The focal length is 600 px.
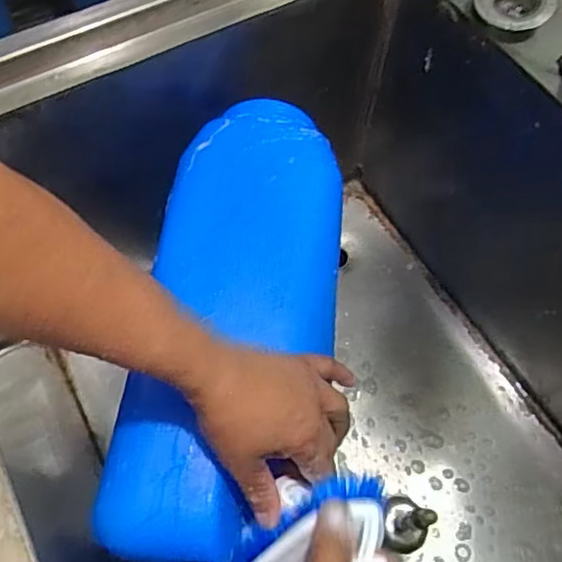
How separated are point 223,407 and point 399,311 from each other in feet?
1.800

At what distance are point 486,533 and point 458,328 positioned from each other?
0.269 metres

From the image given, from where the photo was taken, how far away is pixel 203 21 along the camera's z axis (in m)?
0.558

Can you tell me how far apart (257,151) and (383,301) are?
40.2cm

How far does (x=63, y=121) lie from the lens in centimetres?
54.6

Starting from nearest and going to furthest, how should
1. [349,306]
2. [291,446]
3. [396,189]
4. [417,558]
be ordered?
[291,446] < [417,558] < [349,306] < [396,189]

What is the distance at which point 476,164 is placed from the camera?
90.5cm

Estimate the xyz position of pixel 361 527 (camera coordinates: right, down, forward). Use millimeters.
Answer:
(50, 155, 386)

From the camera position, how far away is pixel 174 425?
0.445 meters

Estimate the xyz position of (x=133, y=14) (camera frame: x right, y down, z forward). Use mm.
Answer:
(-136, -245, 534)

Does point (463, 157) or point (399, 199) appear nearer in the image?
point (463, 157)

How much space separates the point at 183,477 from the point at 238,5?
1.444ft

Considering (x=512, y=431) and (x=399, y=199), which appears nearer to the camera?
(x=512, y=431)

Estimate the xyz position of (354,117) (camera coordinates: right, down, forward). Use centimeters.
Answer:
(9.9, -22.3, 80.1)

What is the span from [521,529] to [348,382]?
0.426m

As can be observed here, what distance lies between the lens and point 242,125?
587 millimetres

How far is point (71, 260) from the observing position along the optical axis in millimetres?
321

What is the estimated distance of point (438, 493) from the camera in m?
0.764

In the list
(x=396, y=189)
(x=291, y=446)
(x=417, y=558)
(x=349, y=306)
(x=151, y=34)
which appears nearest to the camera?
(x=291, y=446)

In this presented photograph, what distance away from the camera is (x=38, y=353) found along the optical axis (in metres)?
0.838

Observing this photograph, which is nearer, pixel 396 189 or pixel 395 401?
pixel 395 401

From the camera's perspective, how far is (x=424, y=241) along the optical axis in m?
1.029

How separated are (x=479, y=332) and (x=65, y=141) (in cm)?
61.8
